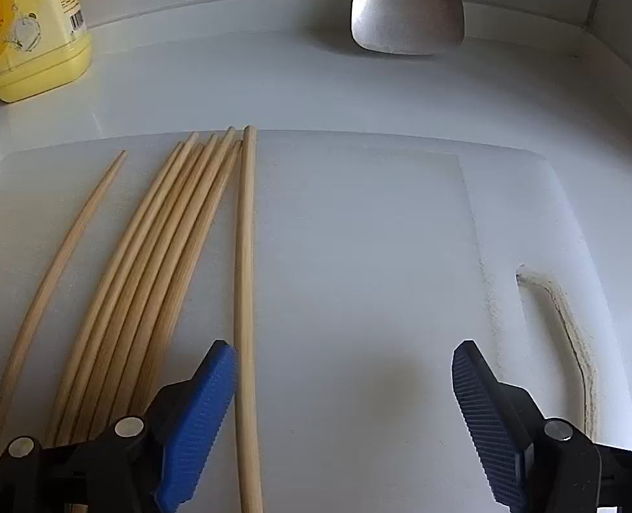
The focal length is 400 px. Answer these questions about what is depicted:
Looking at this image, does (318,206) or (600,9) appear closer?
(318,206)

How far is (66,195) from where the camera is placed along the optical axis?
19.9cm

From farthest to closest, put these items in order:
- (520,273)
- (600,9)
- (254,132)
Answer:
(600,9) > (254,132) > (520,273)

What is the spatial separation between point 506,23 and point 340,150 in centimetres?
28.9

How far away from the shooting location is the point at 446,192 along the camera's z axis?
183 millimetres

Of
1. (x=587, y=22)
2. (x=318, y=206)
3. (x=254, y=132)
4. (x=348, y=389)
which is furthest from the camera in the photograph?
(x=587, y=22)

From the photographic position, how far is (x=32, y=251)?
17.3 cm

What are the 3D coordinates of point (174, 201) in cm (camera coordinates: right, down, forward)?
(-6.7, -2.6, 17.9)

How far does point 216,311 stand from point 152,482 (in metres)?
0.086

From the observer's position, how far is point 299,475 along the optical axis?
0.110m

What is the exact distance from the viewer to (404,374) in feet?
0.426

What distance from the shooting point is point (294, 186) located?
0.188 meters

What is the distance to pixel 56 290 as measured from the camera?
0.515ft

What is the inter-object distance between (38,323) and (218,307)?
90 mm

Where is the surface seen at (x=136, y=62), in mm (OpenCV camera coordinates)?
(-183, -194, 336)

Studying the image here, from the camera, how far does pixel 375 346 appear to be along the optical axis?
13.7cm

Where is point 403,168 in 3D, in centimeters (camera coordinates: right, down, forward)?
(4.4, -4.4, 19.4)

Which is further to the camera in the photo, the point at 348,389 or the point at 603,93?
the point at 603,93

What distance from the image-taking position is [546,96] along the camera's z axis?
26.9cm

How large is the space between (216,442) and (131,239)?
0.322ft

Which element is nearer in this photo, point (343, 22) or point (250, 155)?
point (250, 155)

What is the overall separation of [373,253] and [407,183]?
0.048 meters

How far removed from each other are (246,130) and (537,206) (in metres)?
0.160
